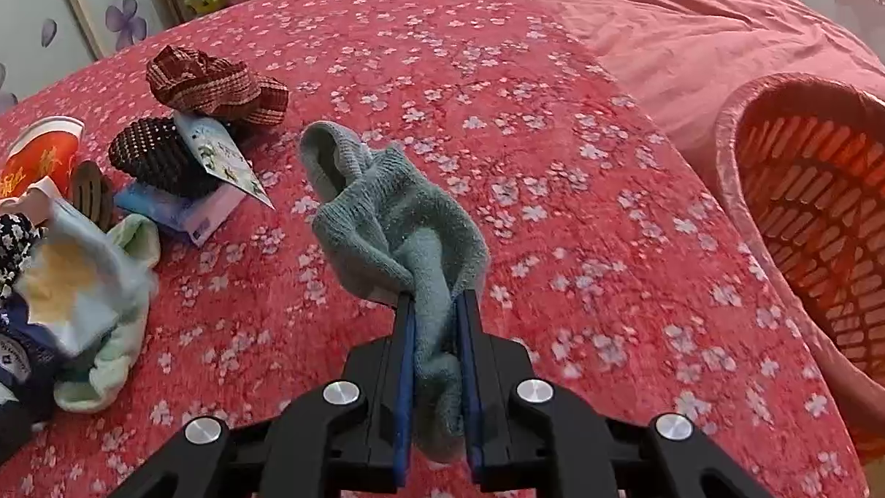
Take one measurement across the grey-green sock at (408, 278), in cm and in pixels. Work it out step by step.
Actual size ≈ 3.6 cm
Edges: (366, 299), (485, 242)
Size in the image = √((485 - 366)² + (299 - 242)²) = 132 px
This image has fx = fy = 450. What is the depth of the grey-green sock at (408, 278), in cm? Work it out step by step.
Distance from the camera = focal length × actual size / size in the image = 450 × 3.6 / 132 = 12.3 cm
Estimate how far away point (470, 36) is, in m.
0.308
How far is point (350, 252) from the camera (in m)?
0.110
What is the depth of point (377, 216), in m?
0.118
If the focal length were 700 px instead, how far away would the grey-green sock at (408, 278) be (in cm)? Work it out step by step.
Distance from the camera = focal length × actual size / size in the image = 700 × 3.6 / 132 = 19.1 cm
